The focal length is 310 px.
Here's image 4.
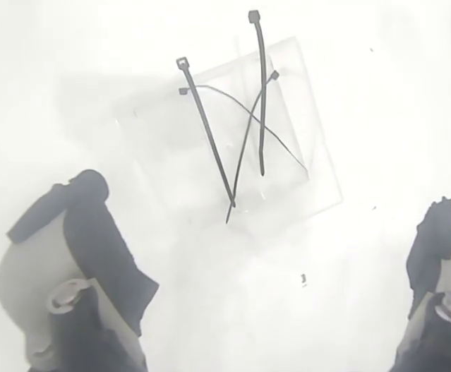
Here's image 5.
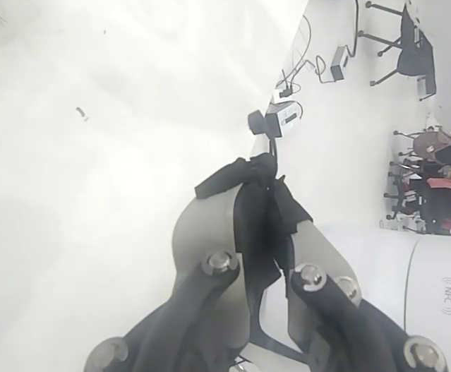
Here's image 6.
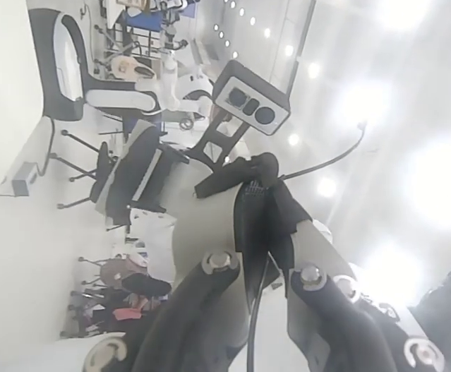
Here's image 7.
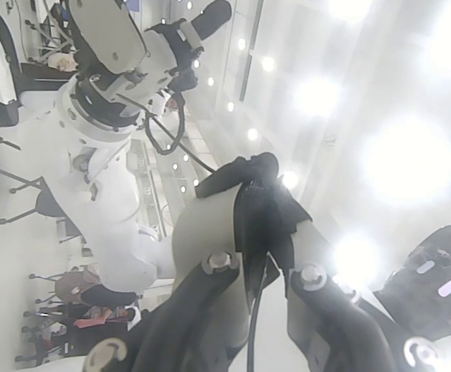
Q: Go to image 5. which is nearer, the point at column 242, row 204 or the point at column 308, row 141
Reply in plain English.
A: Pretty sure it's the point at column 242, row 204.
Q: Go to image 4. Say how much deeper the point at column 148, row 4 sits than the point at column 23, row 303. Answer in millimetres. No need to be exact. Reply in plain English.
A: Something like 91 mm.
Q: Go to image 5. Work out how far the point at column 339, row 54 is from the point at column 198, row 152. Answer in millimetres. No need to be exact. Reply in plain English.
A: roughly 2320 mm
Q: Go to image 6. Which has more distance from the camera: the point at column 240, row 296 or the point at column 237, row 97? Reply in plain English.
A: The point at column 237, row 97 is more distant.
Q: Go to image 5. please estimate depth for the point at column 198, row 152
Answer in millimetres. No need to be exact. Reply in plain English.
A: 384 mm.
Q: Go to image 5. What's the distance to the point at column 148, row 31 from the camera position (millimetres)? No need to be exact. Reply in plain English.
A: The camera is 336 mm from the point at column 148, row 31.
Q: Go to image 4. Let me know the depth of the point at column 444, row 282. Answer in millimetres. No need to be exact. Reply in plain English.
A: Its depth is about 79 mm.
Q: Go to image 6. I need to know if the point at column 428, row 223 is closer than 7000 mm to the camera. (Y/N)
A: Y
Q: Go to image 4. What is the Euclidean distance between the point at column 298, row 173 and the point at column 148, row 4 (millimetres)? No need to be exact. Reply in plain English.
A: Around 130 mm.
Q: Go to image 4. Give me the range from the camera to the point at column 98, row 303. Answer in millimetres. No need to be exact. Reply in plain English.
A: Depth: 82 mm.
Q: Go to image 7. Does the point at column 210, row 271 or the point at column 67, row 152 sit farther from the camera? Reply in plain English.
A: The point at column 67, row 152, by depth.
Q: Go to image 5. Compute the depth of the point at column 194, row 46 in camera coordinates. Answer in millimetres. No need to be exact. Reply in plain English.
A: Around 381 mm.
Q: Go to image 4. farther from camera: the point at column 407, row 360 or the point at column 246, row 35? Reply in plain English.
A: I'd go with the point at column 246, row 35.
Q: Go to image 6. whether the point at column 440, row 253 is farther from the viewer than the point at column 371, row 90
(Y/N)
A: N
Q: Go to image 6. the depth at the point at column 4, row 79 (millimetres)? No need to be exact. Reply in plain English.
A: It's about 551 mm away.
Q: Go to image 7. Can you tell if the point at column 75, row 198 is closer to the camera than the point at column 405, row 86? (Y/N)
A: Y
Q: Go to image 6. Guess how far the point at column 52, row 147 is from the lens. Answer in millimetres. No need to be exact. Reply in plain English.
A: That's 3011 mm.
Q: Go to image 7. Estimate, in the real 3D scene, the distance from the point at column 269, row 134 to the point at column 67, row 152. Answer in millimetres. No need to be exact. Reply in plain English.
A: About 5519 mm.
